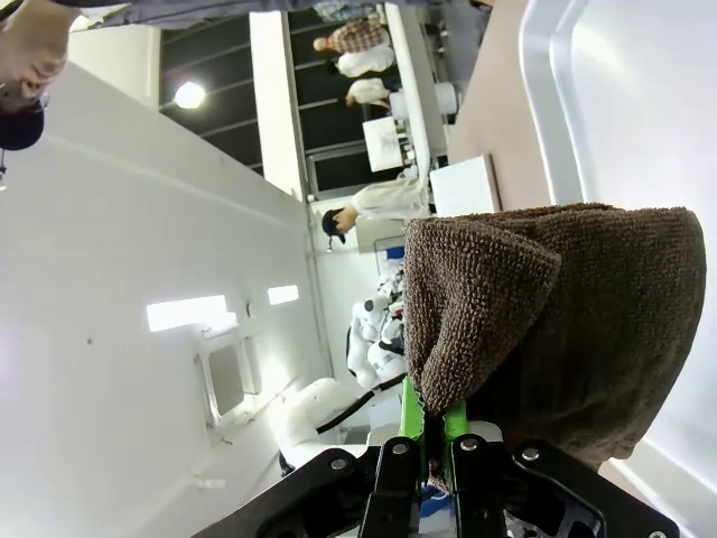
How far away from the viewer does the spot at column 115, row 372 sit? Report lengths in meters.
1.87 m

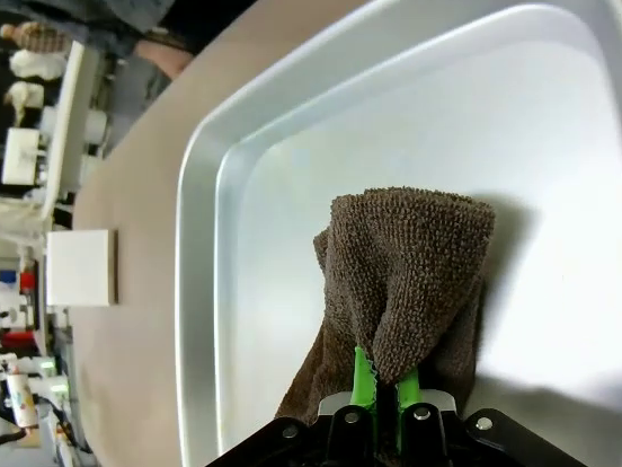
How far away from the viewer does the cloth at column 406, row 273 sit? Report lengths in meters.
0.11 m

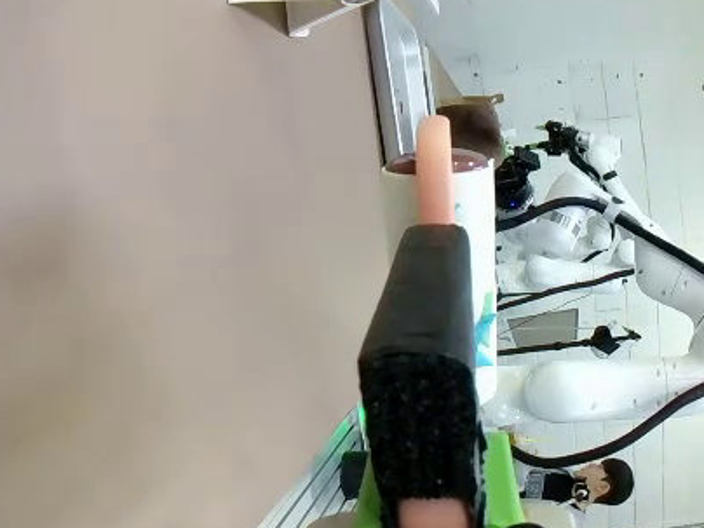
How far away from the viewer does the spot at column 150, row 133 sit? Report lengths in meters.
0.33 m

